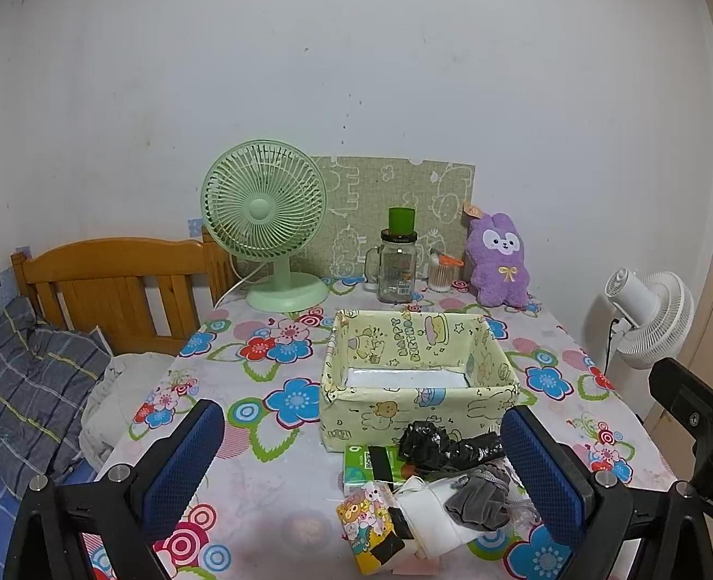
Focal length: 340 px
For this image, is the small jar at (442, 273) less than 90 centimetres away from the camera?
Yes
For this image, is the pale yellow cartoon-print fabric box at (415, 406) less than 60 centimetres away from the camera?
Yes
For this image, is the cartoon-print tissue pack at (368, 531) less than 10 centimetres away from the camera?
No
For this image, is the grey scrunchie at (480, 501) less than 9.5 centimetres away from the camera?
No
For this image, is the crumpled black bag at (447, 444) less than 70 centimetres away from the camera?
Yes
